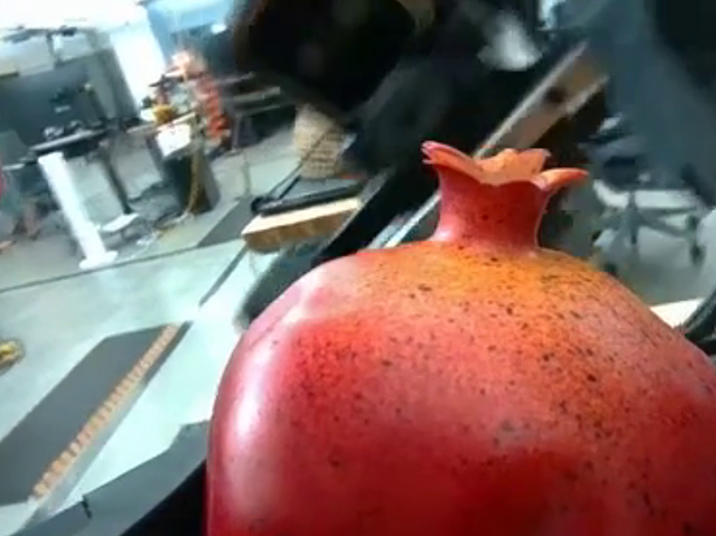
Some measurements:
1. Measure how far the red pomegranate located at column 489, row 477 is from the gripper's fingertips. Use centimetres. Roughly is fine. Reply in plain English.
Distance from the fingertips to the red pomegranate: 4 cm.
